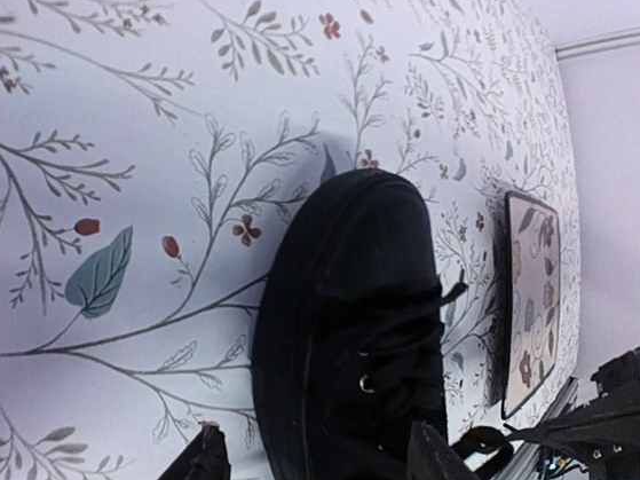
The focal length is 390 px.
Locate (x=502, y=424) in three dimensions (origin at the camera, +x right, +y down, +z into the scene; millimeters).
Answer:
(191, 192, 348)

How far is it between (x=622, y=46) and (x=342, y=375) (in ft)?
3.003

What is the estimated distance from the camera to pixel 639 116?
0.595 meters

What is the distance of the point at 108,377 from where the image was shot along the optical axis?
0.111 metres

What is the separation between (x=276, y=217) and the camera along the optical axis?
6.42 inches

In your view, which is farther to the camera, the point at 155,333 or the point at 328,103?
the point at 328,103

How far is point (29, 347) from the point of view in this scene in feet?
0.309

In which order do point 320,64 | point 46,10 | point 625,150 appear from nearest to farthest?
1. point 46,10
2. point 320,64
3. point 625,150

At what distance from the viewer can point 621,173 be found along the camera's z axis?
24.88 inches

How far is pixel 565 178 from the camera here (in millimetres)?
581

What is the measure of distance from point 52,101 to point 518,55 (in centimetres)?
53.3

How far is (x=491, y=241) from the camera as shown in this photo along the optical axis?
0.320 metres

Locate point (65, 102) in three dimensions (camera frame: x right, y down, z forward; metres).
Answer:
(-0.083, -0.045, 0.104)

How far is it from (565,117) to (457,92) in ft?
1.740

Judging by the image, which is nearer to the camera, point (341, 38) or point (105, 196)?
point (105, 196)

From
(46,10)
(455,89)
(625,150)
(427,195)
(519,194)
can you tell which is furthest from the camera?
(625,150)

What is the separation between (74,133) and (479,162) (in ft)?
0.978

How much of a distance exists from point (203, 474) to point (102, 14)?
0.149m

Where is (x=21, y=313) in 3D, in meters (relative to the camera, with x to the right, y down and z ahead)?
(-0.091, 0.022, 0.093)

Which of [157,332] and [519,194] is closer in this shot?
[157,332]

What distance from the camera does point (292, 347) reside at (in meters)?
0.135

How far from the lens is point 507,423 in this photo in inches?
14.16

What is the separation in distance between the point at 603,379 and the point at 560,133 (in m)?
0.513
